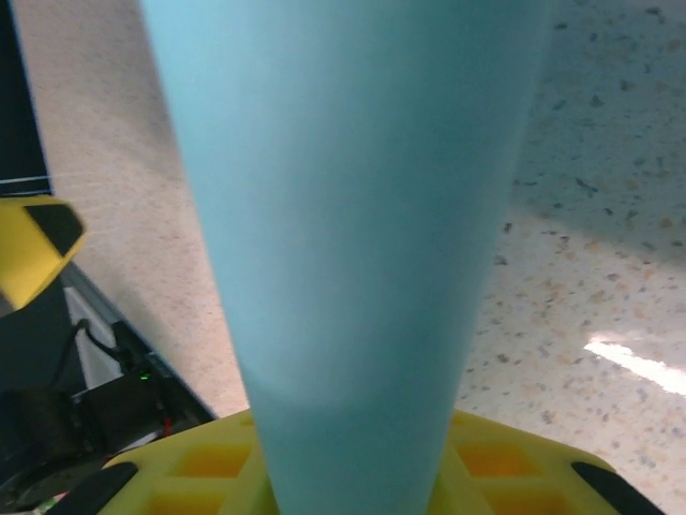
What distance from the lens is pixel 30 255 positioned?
7.88 inches

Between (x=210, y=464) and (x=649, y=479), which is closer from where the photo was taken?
(x=210, y=464)

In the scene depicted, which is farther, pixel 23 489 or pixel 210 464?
pixel 23 489

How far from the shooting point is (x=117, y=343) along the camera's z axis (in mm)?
468

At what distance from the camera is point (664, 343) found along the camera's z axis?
0.12m

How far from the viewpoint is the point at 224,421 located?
0.253ft

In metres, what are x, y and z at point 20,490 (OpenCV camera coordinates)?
(-0.234, 0.165, 0.301)

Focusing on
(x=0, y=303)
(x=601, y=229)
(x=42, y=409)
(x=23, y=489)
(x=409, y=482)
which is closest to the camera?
(x=409, y=482)

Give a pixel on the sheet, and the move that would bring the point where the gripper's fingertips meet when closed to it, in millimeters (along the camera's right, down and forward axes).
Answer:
(354, 204), offset (0, -40, -54)

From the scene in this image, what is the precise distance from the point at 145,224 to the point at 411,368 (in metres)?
0.35

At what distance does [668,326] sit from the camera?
0.372 feet

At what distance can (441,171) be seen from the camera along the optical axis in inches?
1.52

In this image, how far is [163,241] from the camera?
33.0cm

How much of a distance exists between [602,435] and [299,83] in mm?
150

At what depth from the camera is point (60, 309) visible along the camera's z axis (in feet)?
2.02

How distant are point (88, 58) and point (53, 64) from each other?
0.327ft

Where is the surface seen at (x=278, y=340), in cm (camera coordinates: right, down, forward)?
(-0.7, 0.9, 4.7)

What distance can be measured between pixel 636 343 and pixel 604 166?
5.2 centimetres
